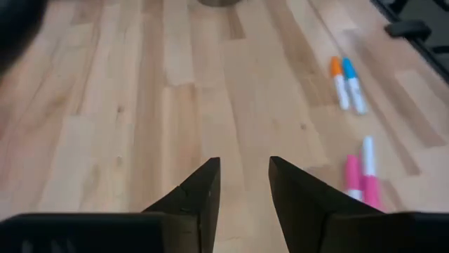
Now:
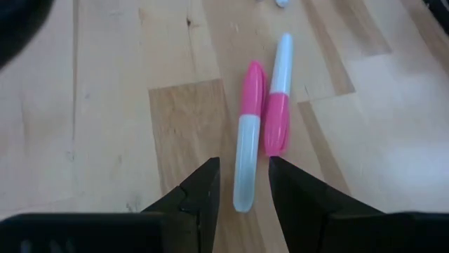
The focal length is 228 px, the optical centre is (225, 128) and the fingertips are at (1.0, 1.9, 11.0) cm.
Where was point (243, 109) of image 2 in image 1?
[350, 186]
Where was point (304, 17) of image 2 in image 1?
[378, 122]
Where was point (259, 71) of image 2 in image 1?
[355, 160]
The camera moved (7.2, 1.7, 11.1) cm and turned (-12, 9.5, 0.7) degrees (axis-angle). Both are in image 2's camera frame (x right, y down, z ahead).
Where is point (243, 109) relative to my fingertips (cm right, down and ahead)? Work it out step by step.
Match in image 1: (350, 186)
Lens distortion: small
With the camera's turn undone = (350, 186) rotated by (12, -9.5, -0.7) degrees = (302, 134)
Disparity in x = 302 − 243 = 59 px
Pixels from centre = 302 − 225 = 77 px
Depth = (focal length × move right − pixels from centre × move ahead) / disparity = (228 × 7.2 − 77 × 11.1) / 59 = (1641.6 − 854.7) / 59 = 786.9 / 59 = 13.3 cm
Right of the camera = (x − centre x) × depth / focal length = (243 − 225) × 13.3 / 228 = 1.1 cm
Down from the camera = (y − centre y) × depth / focal length = (109 − 128) × 13.3 / 228 = -1.1 cm
From the fingertips = (right, down, depth) − fingertips = (1.1, -1.1, 13.3) − (1.0, 1.9, 11.0) = (0.1, -3.0, 2.3) cm
Would closing now pinch that exact spot? no
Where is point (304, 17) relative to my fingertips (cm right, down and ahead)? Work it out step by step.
Match in image 1: (378, 122)
Lens distortion: small
With the camera's turn undone = (378, 122) rotated by (12, -9.5, -0.7) degrees = (331, 74)
Disparity in y = 74 − 17 = 57 px
Pixels from centre = 74 − 128 = -54 px
Depth = (focal length × move down − pixels from centre × move ahead) / disparity = (228 × 1.7 − (-54) × 11.1) / 57 = (387.6 − (-599.4)) / 57 = 987 / 57 = 17.3 cm
Right of the camera = (x − centre x) × depth / focal length = (304 − 225) × 17.3 / 228 = 6.0 cm
Down from the camera = (y − centre y) × depth / focal length = (17 − 128) × 17.3 / 228 = -8.4 cm
From the fingertips = (right, down, depth) − fingertips = (6.0, -8.4, 17.3) − (1.0, 1.9, 11.0) = (5.0, -10.3, 6.3) cm
Would closing now pinch that exact spot? no
